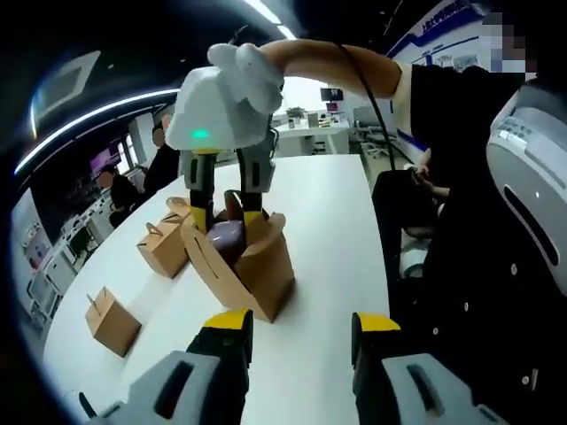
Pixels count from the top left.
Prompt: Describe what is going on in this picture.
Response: In a bright indoor workspace, someone's arm reaches over a white table with a gripper that is at a brown cardboard box. More brown boxes sit on the table, and people and desks can be seen in the background. The two yellow-tipped jaws of the camera's own gripper show at the bottom.

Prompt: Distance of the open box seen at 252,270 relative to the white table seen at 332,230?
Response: Approx. 23.6 centimeters

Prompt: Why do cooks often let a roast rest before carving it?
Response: Resting helps the meat hold on to its juices when it is cut.

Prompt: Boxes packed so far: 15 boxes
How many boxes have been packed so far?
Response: 15 boxes have been packed so far.

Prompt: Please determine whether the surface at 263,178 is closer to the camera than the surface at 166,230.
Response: Yes

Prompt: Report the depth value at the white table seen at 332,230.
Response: Approx. 39.6 centimeters

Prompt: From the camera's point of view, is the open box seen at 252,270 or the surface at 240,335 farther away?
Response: The open box seen at 252,270

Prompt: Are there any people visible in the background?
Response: Yes, there are people in the background on the left.

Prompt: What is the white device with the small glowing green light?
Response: It looks like another robot gripper or hand-held gripper, with a hand on top of it.

